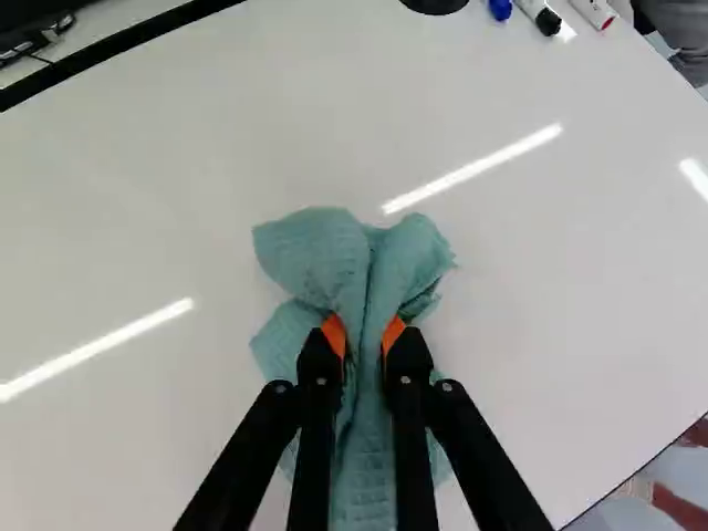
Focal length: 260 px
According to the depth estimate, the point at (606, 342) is 8 in from the camera.
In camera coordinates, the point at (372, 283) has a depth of 6 in.
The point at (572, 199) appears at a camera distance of 10 in.
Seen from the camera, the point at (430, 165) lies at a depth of 10 in.
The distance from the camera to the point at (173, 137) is 10 in.
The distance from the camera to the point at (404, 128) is 10 in.
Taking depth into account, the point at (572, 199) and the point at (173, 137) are 15 in apart.
